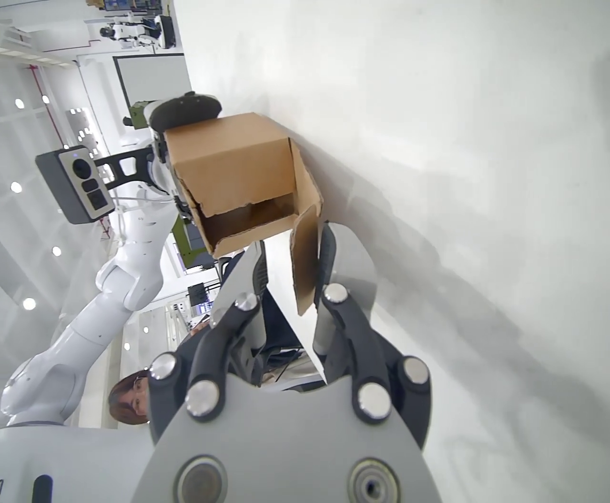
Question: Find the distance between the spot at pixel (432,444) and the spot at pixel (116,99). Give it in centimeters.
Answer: 757

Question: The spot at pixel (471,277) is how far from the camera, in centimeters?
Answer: 8

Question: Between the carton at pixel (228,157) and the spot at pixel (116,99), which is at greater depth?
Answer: spot at pixel (116,99)

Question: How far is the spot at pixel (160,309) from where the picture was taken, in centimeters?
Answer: 564

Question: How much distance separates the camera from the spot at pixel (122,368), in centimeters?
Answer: 443

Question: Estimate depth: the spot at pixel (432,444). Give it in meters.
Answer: 0.12

